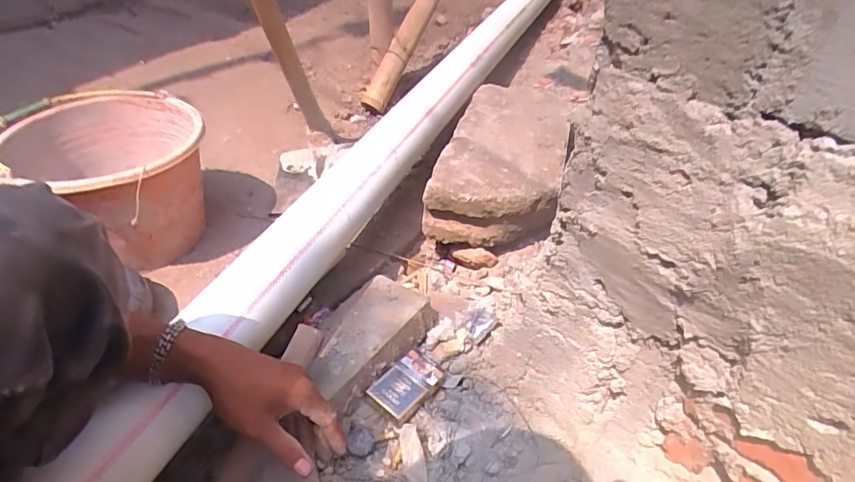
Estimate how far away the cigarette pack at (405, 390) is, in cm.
65.6
